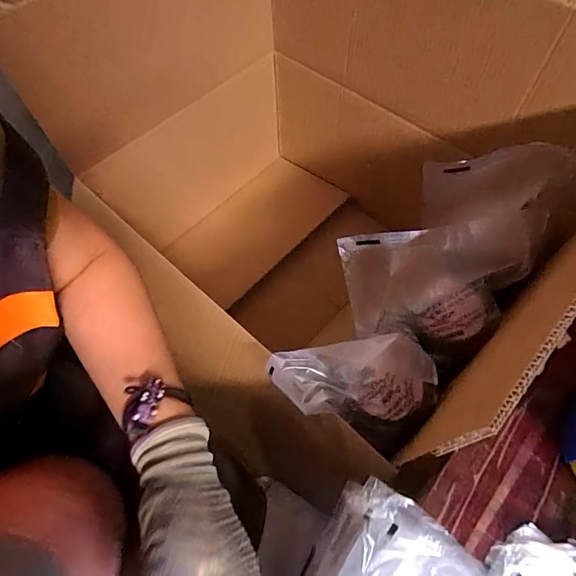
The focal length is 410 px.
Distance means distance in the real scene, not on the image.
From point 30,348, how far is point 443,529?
39.1 cm

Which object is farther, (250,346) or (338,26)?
(338,26)

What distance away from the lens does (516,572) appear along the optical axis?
0.931ft

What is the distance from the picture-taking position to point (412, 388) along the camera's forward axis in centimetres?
48.3

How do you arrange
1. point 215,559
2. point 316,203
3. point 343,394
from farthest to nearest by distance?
point 316,203, point 343,394, point 215,559

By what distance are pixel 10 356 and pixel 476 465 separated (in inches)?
16.46

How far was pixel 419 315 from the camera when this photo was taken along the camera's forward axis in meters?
0.529

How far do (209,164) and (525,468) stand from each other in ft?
3.633

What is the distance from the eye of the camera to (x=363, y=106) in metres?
0.772

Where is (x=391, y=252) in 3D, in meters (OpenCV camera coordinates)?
(0.122, -0.041, 0.483)

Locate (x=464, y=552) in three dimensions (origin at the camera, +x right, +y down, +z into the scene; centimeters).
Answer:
(12.5, 18.7, 29.0)

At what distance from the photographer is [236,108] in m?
1.034

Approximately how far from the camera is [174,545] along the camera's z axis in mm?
225

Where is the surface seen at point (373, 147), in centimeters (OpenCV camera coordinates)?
(17.8, -29.2, 85.2)

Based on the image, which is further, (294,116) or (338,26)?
(294,116)

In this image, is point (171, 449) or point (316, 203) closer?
point (171, 449)

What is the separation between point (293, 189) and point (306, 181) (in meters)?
0.043

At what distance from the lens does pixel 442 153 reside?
0.758 m

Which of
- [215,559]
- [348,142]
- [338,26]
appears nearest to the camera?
[215,559]

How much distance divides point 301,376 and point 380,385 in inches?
3.73

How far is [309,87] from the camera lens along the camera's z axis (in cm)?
84.0

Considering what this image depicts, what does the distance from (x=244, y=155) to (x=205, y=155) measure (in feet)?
0.449

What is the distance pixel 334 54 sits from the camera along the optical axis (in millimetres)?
834
